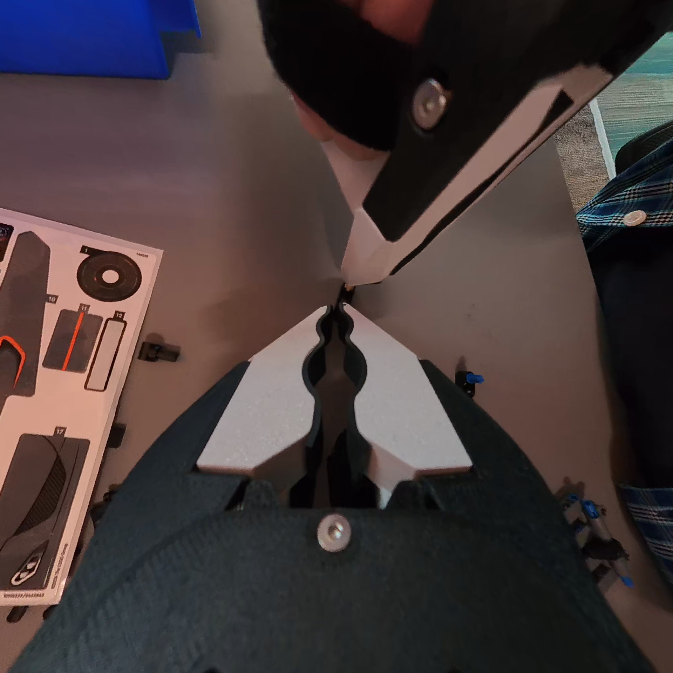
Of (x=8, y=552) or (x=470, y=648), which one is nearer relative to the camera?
(x=470, y=648)

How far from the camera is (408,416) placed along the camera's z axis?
75mm

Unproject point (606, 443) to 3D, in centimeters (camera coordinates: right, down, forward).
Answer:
(19.1, 7.6, 20.0)

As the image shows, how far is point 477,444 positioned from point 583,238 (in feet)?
0.828

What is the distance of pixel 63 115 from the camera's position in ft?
0.425

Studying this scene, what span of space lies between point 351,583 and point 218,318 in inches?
4.88

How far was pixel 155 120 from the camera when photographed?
0.459 feet

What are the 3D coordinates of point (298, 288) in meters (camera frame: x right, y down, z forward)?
(-0.021, -0.026, 0.152)

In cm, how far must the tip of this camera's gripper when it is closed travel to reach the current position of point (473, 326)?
9.1

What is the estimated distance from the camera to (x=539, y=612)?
0.041 meters

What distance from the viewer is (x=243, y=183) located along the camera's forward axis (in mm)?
149

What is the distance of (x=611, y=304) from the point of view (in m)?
0.214

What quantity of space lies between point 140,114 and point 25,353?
0.401ft

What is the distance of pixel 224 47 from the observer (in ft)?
0.497

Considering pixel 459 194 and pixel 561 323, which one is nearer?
pixel 459 194

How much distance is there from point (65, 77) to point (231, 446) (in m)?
0.188

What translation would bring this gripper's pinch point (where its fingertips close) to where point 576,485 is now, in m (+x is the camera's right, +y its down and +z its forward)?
(0.162, 0.116, 0.039)

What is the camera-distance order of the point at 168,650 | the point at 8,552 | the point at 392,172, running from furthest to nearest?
the point at 8,552
the point at 392,172
the point at 168,650

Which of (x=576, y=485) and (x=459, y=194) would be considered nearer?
(x=459, y=194)

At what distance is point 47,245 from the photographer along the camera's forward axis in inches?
4.87

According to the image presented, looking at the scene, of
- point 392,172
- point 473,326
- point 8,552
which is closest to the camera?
point 392,172

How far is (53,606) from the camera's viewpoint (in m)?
0.113

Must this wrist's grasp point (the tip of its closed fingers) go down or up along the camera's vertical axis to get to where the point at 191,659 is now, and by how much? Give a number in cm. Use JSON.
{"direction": "down", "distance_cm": 5.8}

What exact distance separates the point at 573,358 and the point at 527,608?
21.2cm

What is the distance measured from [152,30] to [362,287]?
5.58 inches

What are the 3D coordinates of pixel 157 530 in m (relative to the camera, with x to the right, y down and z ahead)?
(-0.033, 0.036, 0.053)

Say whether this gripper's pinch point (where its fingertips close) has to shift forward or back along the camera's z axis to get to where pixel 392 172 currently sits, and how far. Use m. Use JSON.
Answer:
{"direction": "back", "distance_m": 0.090}
